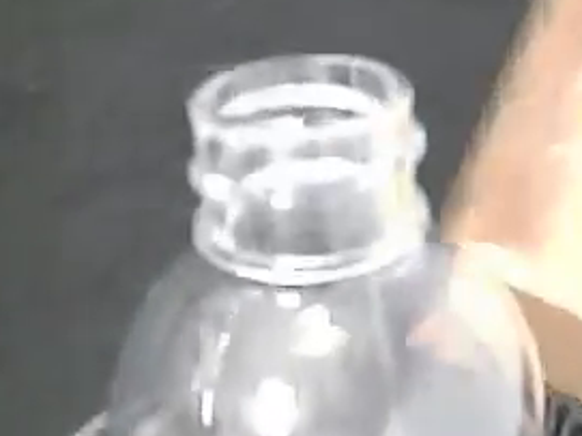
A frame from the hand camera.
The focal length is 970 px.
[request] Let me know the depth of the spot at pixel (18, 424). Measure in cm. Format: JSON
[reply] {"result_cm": 22.9}
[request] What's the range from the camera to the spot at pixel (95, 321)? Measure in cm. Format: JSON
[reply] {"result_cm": 23.8}
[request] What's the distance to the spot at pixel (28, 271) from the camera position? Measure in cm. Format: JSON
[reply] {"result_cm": 24.0}
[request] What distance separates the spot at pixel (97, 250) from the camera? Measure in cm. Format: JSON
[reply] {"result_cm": 24.4}
